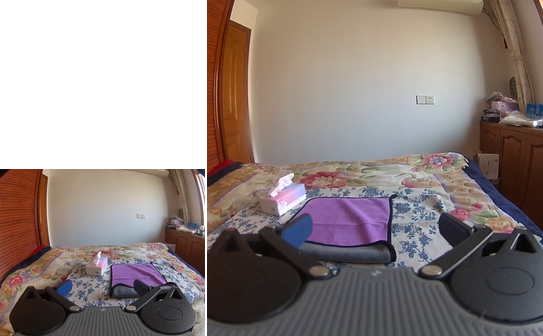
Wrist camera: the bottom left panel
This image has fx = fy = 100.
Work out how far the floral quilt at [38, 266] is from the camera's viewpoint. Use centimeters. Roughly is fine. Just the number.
58
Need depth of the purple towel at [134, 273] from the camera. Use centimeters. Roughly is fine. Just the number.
48
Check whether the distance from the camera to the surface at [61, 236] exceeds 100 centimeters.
yep
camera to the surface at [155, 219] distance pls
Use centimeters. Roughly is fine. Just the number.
157
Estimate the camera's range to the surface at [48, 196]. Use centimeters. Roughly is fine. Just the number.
146
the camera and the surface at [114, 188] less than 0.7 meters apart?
nope
